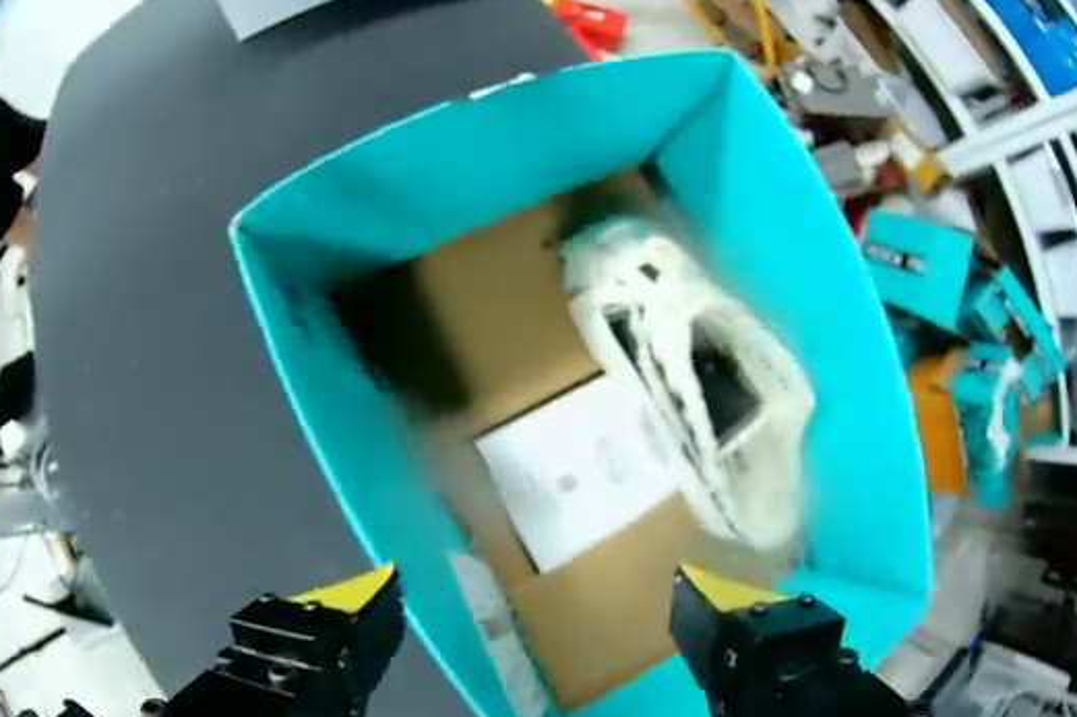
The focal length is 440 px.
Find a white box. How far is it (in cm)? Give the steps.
Pixel: (577, 468)
Endpoints: (547, 403), (615, 531)
Span in pixels = √((615 - 547)² + (531 - 403)²) = 145 px
True span ≈ 11.0 cm
Depth = focal length × true span / span in pixels = 440 × 11.0 / 145 = 33.4 cm
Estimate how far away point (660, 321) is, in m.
0.244
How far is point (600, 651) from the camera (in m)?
0.324
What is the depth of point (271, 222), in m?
0.154
